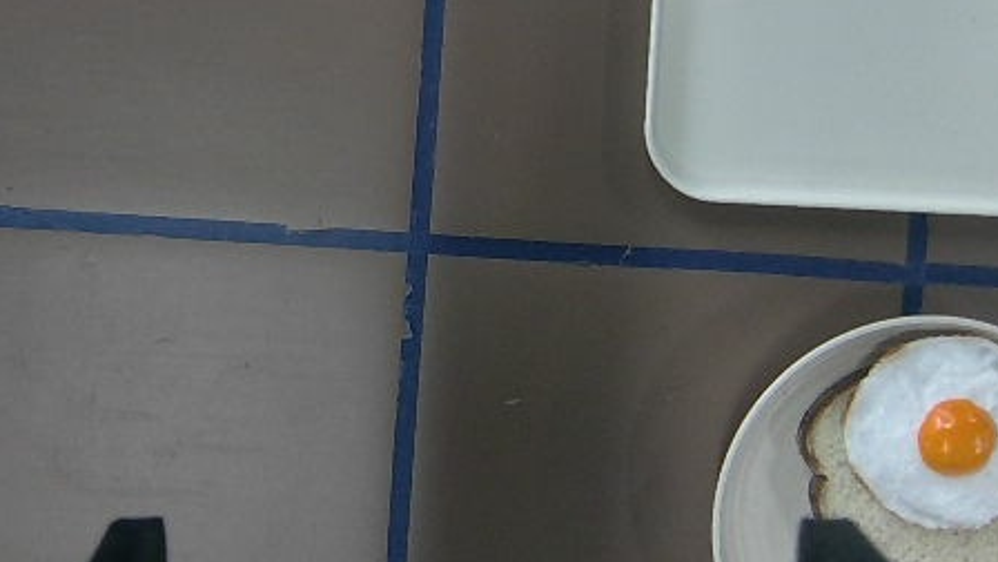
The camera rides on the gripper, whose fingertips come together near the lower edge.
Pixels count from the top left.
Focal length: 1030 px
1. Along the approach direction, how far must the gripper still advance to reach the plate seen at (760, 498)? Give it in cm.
32.3
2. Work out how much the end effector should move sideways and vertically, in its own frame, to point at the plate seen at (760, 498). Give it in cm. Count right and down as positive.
[16.4, 13.4]
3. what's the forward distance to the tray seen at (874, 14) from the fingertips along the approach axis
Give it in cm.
34.7
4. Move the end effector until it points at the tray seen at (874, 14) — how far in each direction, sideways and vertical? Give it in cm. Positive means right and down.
[21.9, -9.8]
